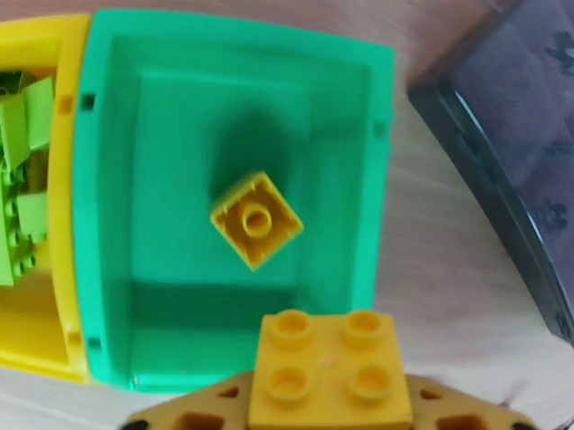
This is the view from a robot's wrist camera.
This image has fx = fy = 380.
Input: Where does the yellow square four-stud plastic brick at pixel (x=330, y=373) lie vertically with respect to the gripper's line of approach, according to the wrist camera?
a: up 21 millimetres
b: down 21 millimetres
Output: a: up 21 millimetres
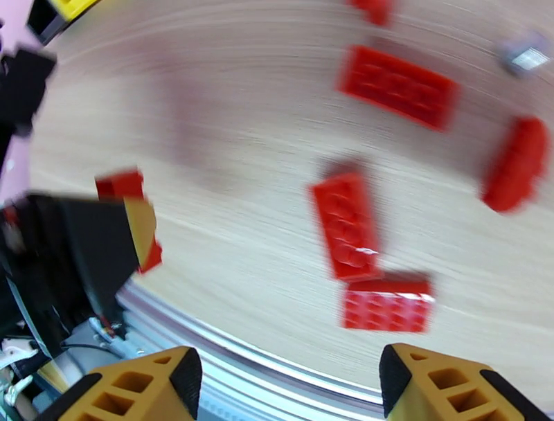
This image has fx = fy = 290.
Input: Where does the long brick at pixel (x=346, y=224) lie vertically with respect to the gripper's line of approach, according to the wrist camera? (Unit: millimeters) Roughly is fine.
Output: up 3 millimetres
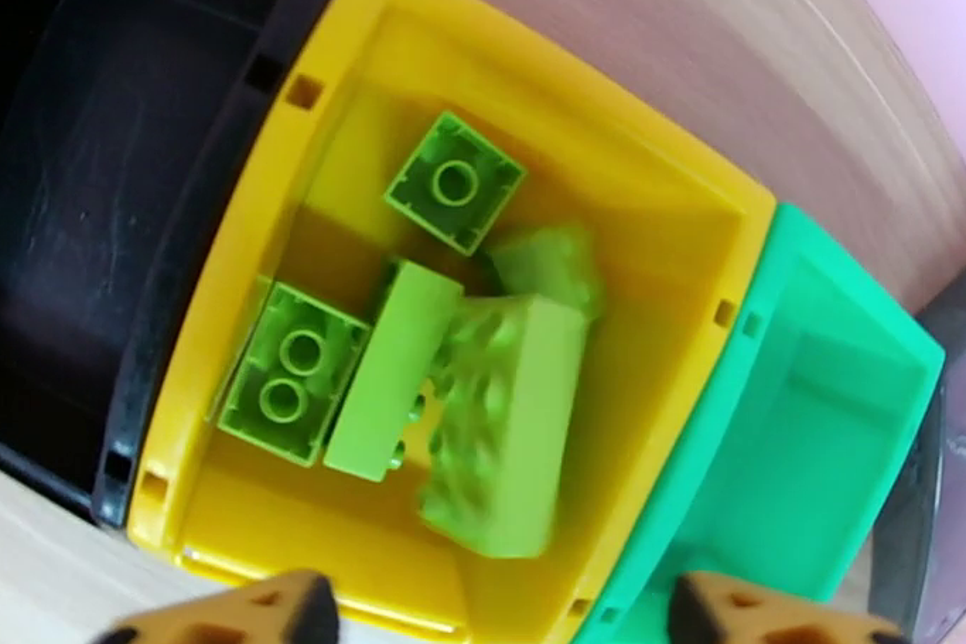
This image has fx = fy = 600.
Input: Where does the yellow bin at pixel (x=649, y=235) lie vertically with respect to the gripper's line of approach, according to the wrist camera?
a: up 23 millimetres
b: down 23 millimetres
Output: a: up 23 millimetres
